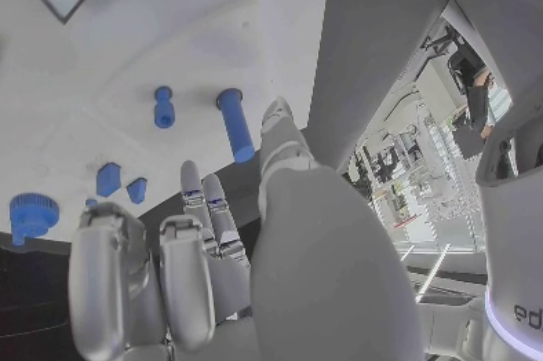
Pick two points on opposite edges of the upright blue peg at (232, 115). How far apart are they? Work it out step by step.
Physical span: about 4.8 cm
Opposite edges: (227, 90), (243, 161)
Span in pixels = sqrt((243 - 227)^2 + (161 - 90)^2) = 73 px
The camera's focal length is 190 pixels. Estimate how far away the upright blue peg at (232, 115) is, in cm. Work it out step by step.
Depth = focal length * physical span / span in pixels = 190 * 4.8 / 73 = 12.5 cm
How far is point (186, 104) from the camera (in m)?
0.125
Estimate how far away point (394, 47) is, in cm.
16.1
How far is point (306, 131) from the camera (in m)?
0.266
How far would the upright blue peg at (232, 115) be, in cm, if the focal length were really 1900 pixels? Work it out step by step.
Depth = focal length * physical span / span in pixels = 1900 * 4.8 / 73 = 124.9 cm
